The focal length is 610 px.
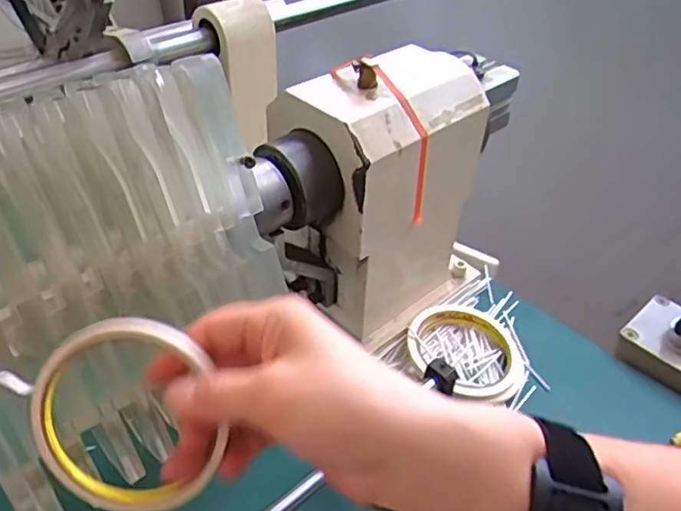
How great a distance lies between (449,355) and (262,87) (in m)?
0.28

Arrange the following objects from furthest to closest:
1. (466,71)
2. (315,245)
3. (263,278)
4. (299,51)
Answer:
1. (299,51)
2. (315,245)
3. (466,71)
4. (263,278)

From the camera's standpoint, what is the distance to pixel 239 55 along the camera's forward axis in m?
0.50

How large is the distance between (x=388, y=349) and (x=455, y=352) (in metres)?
0.06

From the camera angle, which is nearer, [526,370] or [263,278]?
[263,278]

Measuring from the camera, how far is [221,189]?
32.9cm

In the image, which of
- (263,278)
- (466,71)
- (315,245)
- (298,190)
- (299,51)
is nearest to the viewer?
(263,278)

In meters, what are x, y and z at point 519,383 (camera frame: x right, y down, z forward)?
(0.141, 0.101, 0.481)

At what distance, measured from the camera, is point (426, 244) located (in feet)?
1.78

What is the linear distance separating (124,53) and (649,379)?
1.627 feet

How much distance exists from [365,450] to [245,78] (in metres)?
0.37

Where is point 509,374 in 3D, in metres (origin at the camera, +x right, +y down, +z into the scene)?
(0.137, 0.096, 0.492)

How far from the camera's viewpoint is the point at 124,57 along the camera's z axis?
0.45 metres

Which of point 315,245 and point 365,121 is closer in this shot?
point 365,121

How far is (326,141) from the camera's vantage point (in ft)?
1.30

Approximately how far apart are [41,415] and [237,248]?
0.13 metres

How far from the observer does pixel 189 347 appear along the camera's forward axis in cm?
26.1

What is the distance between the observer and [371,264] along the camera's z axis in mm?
595

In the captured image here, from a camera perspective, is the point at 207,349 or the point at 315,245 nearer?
the point at 207,349

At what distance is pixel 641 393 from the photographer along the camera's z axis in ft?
1.70

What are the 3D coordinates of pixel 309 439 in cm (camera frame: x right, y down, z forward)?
(-1.1, 6.8, 22.7)

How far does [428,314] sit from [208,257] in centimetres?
24.2

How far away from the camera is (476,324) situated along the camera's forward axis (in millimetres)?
529
